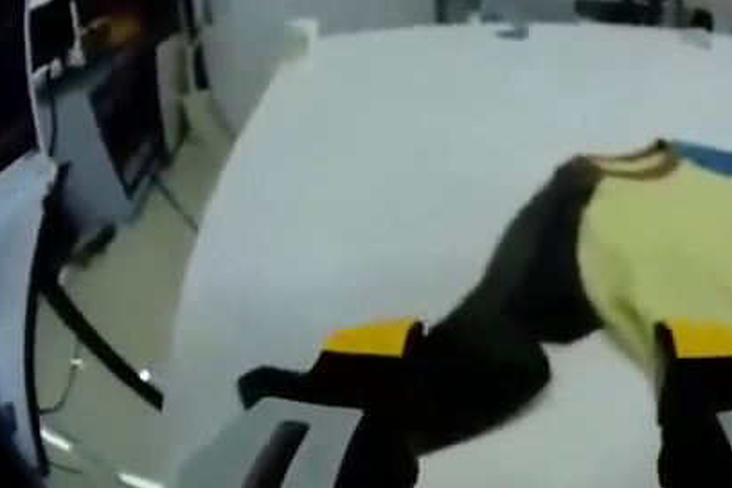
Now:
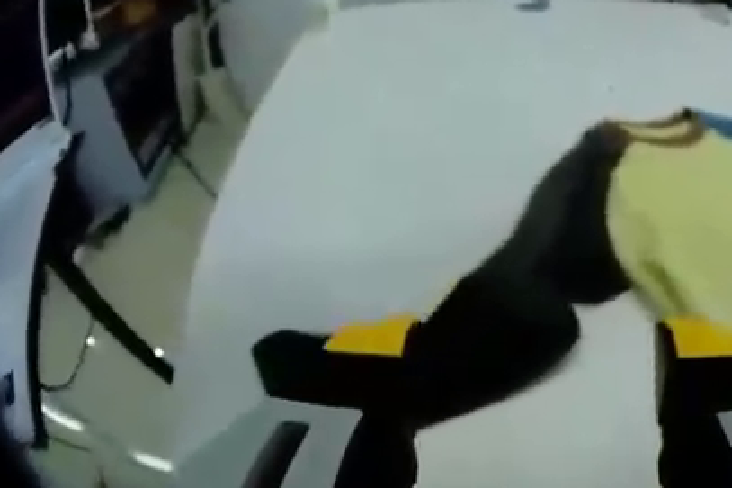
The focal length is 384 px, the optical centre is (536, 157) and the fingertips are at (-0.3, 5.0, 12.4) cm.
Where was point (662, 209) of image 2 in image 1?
[635, 243]
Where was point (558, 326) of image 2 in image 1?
[527, 368]
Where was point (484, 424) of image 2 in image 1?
[464, 457]
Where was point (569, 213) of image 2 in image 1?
[539, 251]
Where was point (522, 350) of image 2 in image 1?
[496, 389]
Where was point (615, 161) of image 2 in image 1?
[587, 197]
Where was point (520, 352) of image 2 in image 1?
[494, 391]
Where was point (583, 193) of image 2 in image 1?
[553, 230]
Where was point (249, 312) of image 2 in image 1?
[232, 342]
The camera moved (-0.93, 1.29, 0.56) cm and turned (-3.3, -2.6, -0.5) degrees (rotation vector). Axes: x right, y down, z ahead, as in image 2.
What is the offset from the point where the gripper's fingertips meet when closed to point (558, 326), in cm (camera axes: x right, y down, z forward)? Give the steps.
Match in image 1: (527, 368)
Lens distortion: too large to triangulate
Estimated depth ≈ 20.3 cm
Right of the camera ≈ 1.2 cm
Down from the camera ≈ 9.6 cm
From the fingertips = (right, down, depth) - fingertips = (1.2, 9.6, 20.3) - (-0.3, 5.0, 12.4) = (1.5, 4.6, 7.9) cm
Would the fingertips close on that exact spot? no
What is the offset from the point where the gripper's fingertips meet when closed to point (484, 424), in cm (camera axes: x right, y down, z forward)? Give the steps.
Match in image 1: (464, 457)
Lens distortion: too large to triangulate
Estimated depth ≈ 17.0 cm
Right of the camera ≈ -2.8 cm
Down from the camera ≈ 14.4 cm
From the fingertips = (right, down, depth) - fingertips = (-2.8, 14.4, 17.0) - (-0.3, 5.0, 12.4) = (-2.5, 9.4, 4.6) cm
Would the fingertips close on that exact spot? no
